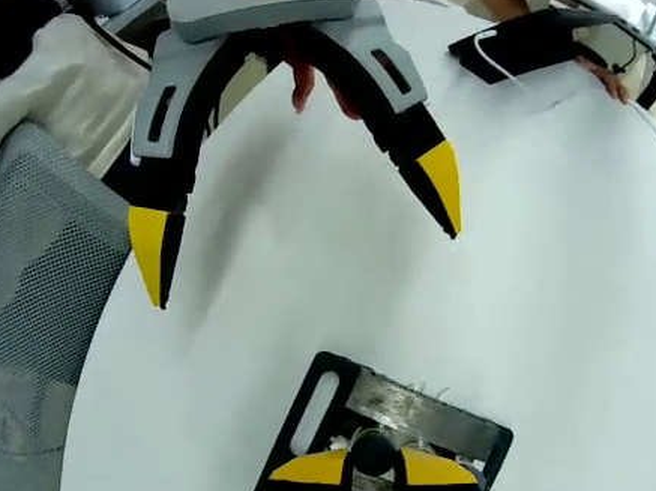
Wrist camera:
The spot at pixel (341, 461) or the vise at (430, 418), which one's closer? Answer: Looking at the vise at (430, 418) and the spot at pixel (341, 461), what sits nearer the lens is the spot at pixel (341, 461).
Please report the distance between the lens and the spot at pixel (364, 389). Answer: The z-distance from the camera to the spot at pixel (364, 389) is 14 centimetres.
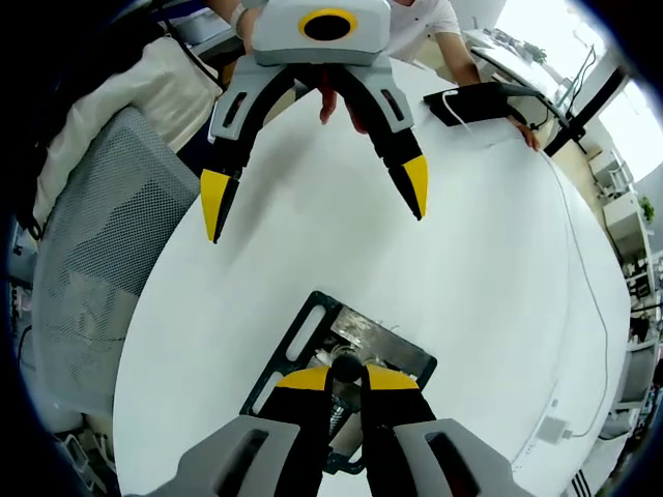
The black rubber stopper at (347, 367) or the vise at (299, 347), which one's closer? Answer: Looking at the vise at (299, 347) and the black rubber stopper at (347, 367), what sits nearer the lens is the black rubber stopper.
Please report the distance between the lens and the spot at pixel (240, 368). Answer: The z-distance from the camera to the spot at pixel (240, 368) is 18 centimetres.
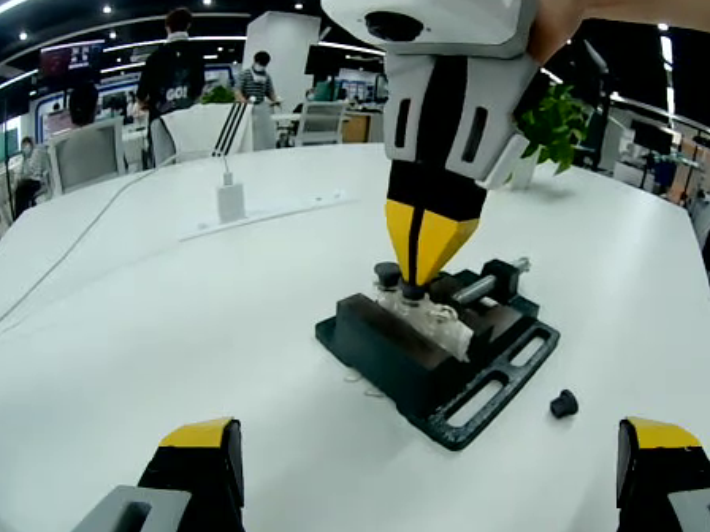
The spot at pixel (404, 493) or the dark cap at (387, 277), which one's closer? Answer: Looking at the dark cap at (387, 277) and the spot at pixel (404, 493), what sits nearer the lens is the spot at pixel (404, 493).
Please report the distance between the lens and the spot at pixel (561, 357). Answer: The z-distance from the camera to the spot at pixel (561, 357) is 22 centimetres.
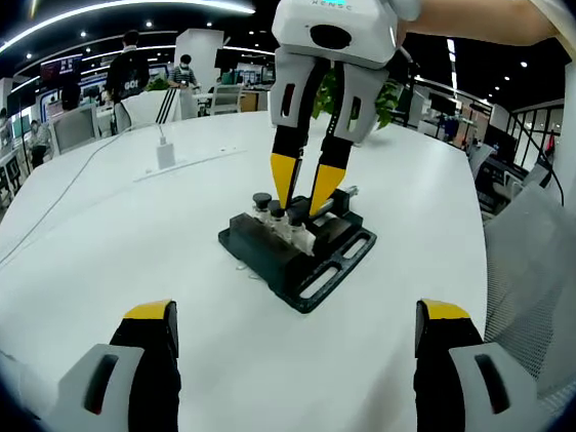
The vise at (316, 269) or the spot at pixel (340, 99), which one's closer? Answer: Looking at the spot at pixel (340, 99) and the vise at (316, 269), what sits nearer the lens is the spot at pixel (340, 99).
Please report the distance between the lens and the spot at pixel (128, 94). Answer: The z-distance from the camera to the spot at pixel (128, 94) is 143 centimetres.
